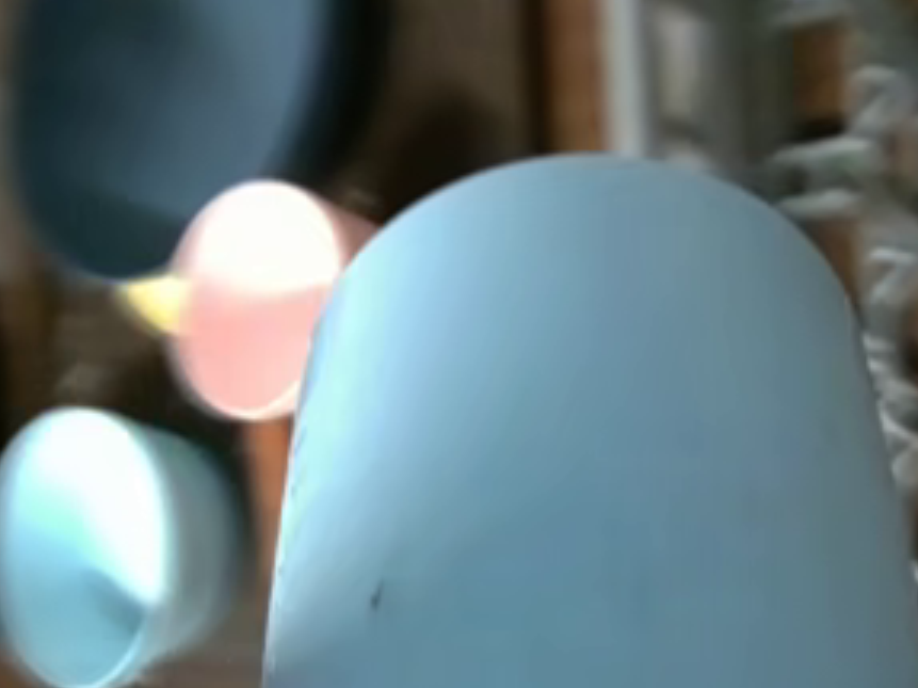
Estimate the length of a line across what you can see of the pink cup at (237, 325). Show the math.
Physical size ≈ 7.9 cm
Opposite edges: (203, 402), (298, 189)
Size in the image = √((298 − 203)² + (402 − 189)²) = 233 px
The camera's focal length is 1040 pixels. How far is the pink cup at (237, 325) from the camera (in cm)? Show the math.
Distance = focal length × physical size / size in the image = 1040 × 7.9 / 233 = 35.3 cm
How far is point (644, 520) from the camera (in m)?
0.083
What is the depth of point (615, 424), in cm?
8.7
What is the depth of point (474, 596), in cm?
8.0
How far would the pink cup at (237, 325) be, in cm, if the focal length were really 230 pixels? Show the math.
Distance = focal length × physical size / size in the image = 230 × 7.9 / 233 = 7.8 cm
